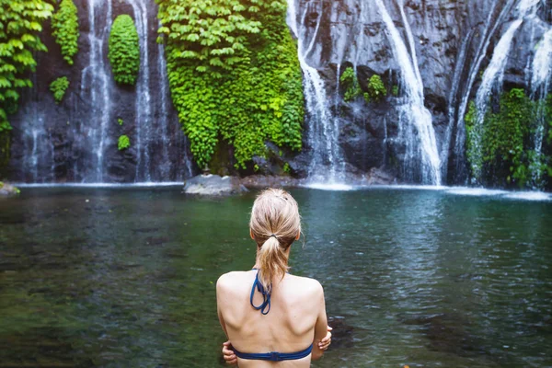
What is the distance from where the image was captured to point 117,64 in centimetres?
1889

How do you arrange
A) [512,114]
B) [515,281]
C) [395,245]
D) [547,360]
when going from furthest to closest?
1. [512,114]
2. [395,245]
3. [515,281]
4. [547,360]

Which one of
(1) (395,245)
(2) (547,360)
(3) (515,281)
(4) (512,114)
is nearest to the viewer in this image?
(2) (547,360)

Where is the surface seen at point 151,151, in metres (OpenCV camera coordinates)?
(-4.14, -1.09, 19.02)

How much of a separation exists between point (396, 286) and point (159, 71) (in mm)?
14799

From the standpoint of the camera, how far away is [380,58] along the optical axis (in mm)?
18906

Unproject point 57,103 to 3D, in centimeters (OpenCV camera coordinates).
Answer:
(-722, -266, 1891)

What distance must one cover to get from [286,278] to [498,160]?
15900 millimetres

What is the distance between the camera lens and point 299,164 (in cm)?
1867

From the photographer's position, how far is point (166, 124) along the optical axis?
19.2 metres

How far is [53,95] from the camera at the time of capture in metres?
18.9

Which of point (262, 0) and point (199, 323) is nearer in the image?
point (199, 323)

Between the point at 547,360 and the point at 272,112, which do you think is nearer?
the point at 547,360

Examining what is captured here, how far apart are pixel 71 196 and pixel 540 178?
12.5 m

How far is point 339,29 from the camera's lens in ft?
63.7

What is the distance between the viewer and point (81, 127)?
19.0m

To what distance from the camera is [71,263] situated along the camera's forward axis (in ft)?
24.2

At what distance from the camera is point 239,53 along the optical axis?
18.5 meters

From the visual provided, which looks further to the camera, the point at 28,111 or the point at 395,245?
the point at 28,111

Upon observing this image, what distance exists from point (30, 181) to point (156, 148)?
4.12 m

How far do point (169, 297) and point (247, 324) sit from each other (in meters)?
3.95

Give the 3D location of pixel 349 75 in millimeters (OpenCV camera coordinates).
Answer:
(2401, -3549, 18781)

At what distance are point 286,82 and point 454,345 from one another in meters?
14.7
